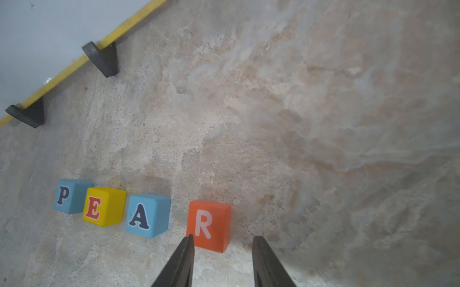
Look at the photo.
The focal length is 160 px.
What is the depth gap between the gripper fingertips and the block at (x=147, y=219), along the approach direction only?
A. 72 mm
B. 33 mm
B. 33 mm
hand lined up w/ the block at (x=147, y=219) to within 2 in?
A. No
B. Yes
A. No
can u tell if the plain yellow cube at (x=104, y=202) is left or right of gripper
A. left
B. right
A. left
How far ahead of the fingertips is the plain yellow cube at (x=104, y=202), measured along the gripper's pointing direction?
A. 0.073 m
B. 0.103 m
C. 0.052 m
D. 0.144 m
C. 0.052 m
